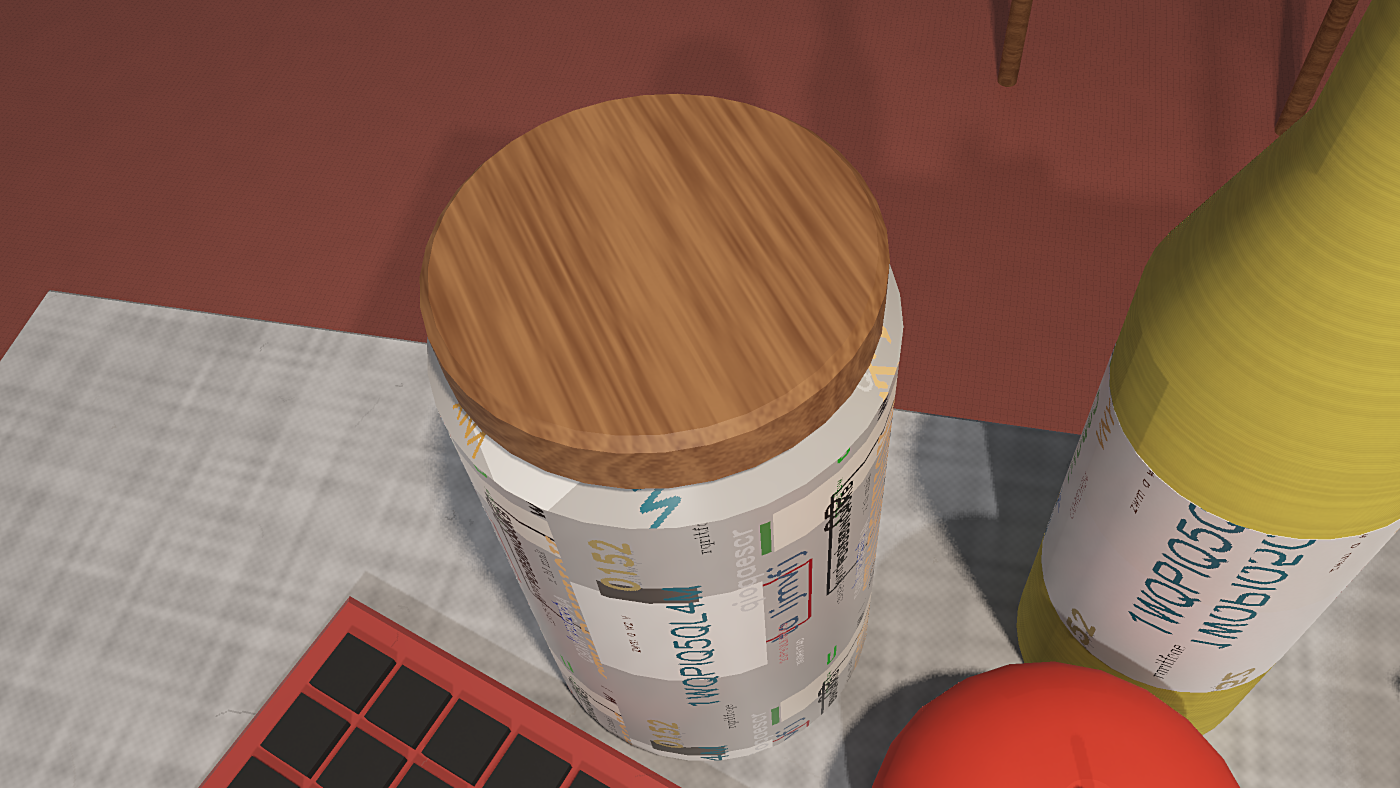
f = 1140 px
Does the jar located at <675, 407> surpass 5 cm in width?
Yes.

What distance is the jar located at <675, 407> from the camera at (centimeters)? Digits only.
17.8

